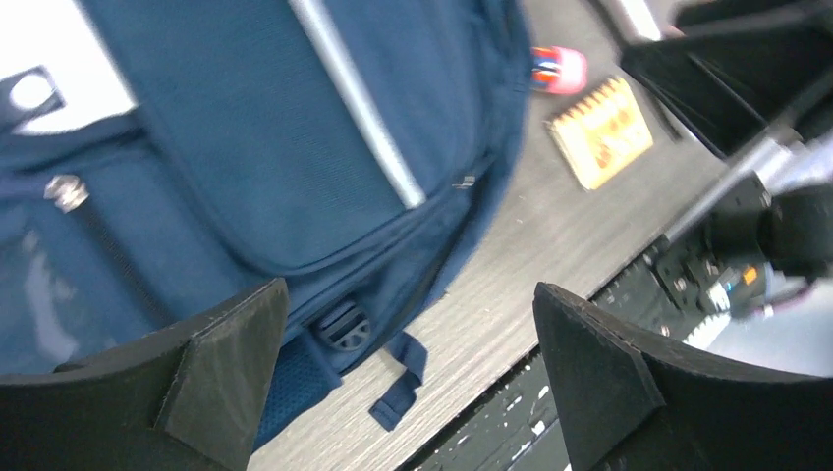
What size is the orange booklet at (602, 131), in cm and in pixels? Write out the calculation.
Real size ≈ 8.8 cm
Edges: (580, 100), (626, 165)
Apparent size = √((626 − 580)² + (165 − 100)²) = 80 px
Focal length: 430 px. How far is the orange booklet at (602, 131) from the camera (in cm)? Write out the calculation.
Depth = focal length × real size ÷ apparent size = 430 × 8.8 ÷ 80 = 47.3 cm
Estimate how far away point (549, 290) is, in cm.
13.4
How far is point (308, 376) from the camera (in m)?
0.248
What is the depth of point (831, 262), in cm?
36.4
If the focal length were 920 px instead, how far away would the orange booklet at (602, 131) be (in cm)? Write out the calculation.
Depth = focal length × real size ÷ apparent size = 920 × 8.8 ÷ 80 = 101.2 cm
